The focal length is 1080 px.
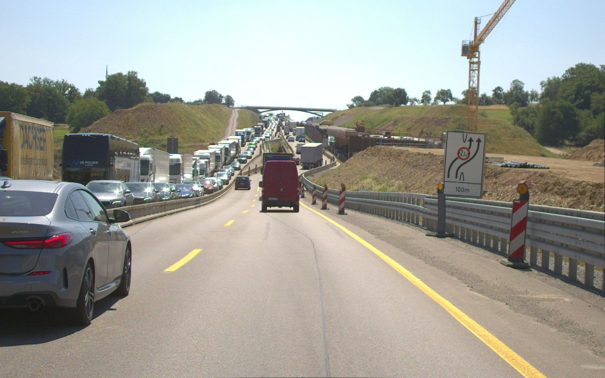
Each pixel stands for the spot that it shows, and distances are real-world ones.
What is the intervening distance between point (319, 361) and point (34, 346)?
8.39ft

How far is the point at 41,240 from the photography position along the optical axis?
907 centimetres

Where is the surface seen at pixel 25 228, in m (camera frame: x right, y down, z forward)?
(-2.32, 0.36, 9.12)

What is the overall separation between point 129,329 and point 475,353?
335cm

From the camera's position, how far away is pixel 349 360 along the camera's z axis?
8.93 metres

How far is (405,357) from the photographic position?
891cm

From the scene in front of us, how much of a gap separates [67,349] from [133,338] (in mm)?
772

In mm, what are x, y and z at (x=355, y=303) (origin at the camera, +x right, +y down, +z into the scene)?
(649, 1389, 12707)

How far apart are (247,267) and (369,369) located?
30.5ft

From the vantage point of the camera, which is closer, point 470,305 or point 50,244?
point 50,244

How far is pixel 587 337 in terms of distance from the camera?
1056 cm

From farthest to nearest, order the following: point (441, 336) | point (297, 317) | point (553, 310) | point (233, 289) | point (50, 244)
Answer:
point (233, 289) > point (553, 310) > point (297, 317) > point (441, 336) > point (50, 244)

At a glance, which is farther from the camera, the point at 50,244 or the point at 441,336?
the point at 441,336

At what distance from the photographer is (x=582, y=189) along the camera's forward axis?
47708 mm

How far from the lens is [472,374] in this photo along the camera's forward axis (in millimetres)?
8405

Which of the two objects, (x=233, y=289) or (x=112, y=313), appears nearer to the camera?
(x=112, y=313)

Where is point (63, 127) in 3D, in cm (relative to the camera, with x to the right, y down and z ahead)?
(-924, -222, 4208)

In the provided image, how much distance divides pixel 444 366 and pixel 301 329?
7.24 feet

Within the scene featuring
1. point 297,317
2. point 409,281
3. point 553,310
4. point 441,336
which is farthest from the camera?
point 409,281

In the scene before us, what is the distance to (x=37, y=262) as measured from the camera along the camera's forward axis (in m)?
8.90

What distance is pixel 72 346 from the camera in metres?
9.35

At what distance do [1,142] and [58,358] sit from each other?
2619 centimetres

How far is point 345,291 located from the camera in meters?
14.0
